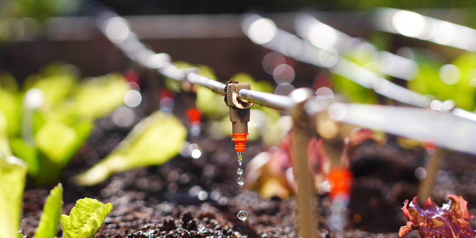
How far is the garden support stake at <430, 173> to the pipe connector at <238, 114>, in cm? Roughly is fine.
Straight line: 18cm.

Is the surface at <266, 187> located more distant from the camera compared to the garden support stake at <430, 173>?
yes

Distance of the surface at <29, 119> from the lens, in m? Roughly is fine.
The camera is 0.51m from the surface at <29, 119>.

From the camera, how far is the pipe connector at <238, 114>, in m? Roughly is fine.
Estimated at 0.31m.

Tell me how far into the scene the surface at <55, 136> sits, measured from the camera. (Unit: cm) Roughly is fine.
Estimated at 48cm.

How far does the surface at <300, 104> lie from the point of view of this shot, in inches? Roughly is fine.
Looks like 11in.

